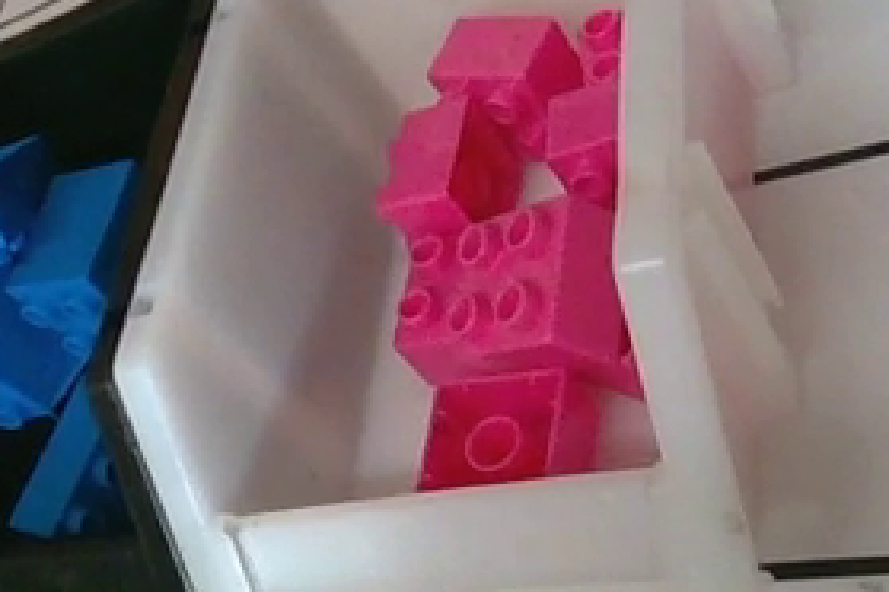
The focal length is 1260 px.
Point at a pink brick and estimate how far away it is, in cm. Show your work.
Position in the image: (501, 62)
Edges: (486, 107), (538, 16)
Apparent size = sqrt((538 - 486)^2 + (107 - 16)^2) = 105 px
True size: about 2.6 cm
Distance = focal length * true size / apparent size = 1260 * 2.6 / 105 = 31.2 cm
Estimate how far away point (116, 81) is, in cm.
37.4
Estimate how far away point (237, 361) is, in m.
0.286
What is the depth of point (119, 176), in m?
0.331
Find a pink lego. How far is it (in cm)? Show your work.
Position in the image: (517, 428)
Edges: (429, 437), (596, 417)
Apparent size = sqrt((596 - 429)^2 + (437 - 417)^2) = 168 px
True size: about 3.6 cm
Distance = focal length * true size / apparent size = 1260 * 3.6 / 168 = 27.0 cm
